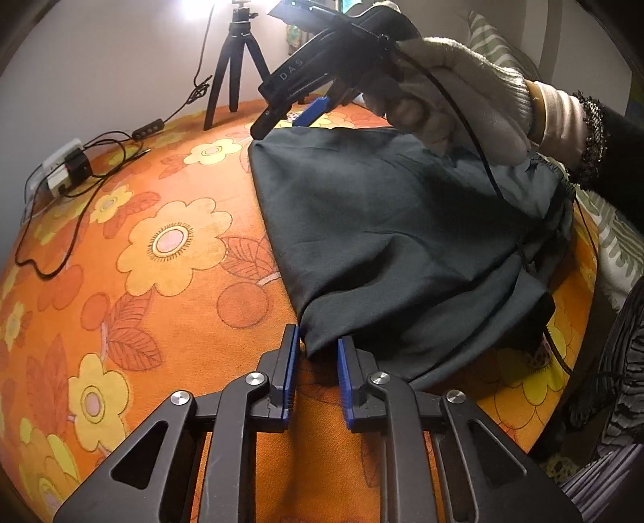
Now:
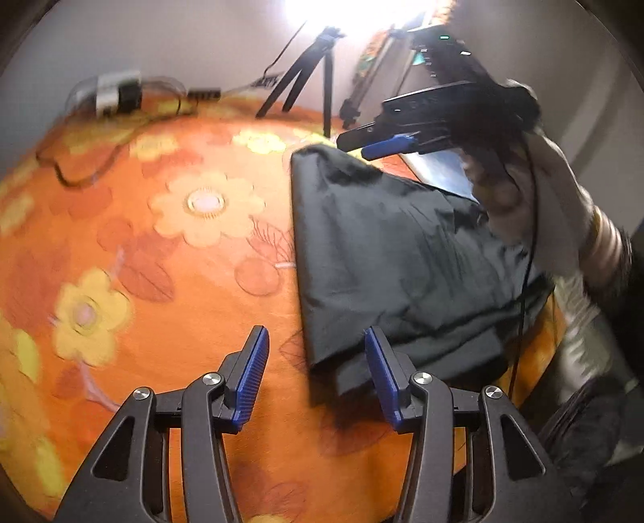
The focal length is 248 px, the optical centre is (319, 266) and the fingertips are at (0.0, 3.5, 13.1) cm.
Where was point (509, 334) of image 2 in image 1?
[552, 261]
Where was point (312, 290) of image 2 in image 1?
[300, 300]
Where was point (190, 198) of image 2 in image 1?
[153, 244]
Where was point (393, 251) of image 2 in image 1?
[387, 215]
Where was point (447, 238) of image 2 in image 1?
[448, 175]
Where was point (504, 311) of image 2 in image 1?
[539, 237]
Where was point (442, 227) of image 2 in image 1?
[438, 164]
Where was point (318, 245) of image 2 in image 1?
[294, 242]
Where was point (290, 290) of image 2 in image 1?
[283, 307]
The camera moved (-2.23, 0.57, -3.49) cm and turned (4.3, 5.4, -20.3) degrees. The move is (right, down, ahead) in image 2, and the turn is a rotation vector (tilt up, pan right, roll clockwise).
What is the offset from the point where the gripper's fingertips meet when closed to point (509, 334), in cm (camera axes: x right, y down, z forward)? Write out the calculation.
Same point in image 1: (552, 261)
Lens distortion: too large to triangulate
Depth by eye ≈ 20.6 cm
Right of the camera ≈ 21.0 cm
Down from the camera ≈ 7.6 cm
From the fingertips = (right, down, depth) - fingertips = (21.0, 7.6, 20.6) - (0.0, 3.5, 13.1) = (21.0, 4.1, 7.5) cm
Between the fingers? no
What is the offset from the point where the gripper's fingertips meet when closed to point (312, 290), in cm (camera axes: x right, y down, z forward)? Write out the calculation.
Same point in image 1: (300, 300)
Lens distortion: small
Without the rotation = (300, 300) rotated by (-4.3, -5.4, 20.3) degrees = (262, 306)
Parallax in x = 262 - 312 = -50 px
Pixels from centre = 262 - 319 = -57 px
Depth = (focal length · move right - pixels from centre · move ahead) / parallax = (248 · (-2.23) - (-57) · (-3.49)) / (-50) = (-553.04 - 198.93) / (-50) = -751.97 / (-50) = 15.0 cm
Right of the camera = (x - centre x) · depth / focal length = (312 - 319) · 15.0 / 248 = -0.4 cm
Down from the camera = (y - centre y) · depth / focal length = (290 - 266) · 15.0 / 248 = 1.5 cm
From the fingertips = (right, down, depth) - fingertips = (-0.4, 1.5, 15.0) - (0.0, 3.5, 13.1) = (-0.4, -2.0, 1.9) cm
Between the fingers? no
